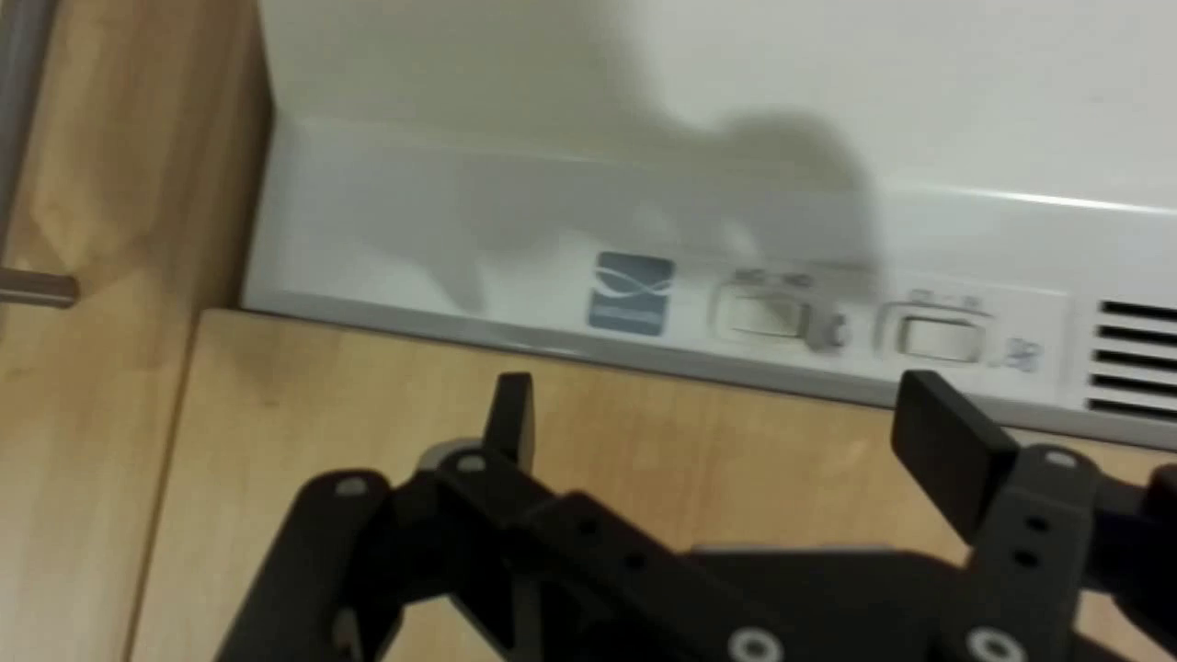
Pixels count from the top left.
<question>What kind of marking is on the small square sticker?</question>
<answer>It has pale, wavy lines that cross each other.</answer>
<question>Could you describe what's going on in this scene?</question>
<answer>A black robotic gripper is open in front of a white appliance-like panel set among light wooden surfaces. The panel has a couple of switches and some dark slots, and a shadow falls across it. The gripper isn't visibly holding anything.</answer>
<question>How wide must the gripper open to fit around the blue-grey label at (632, 293)? Tell me briefly.</question>
<answer>Looks like 2.2cm.</answer>
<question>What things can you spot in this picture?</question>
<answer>Black gripper, white panel with switches, label, vent slots, wooden surfaces, metal handle</answer>
<question>How far off is the blue-grey label at (632, 293) from whoever took this picture? Tell me briefly.</question>
<answer>19.8cm or so.</answer>
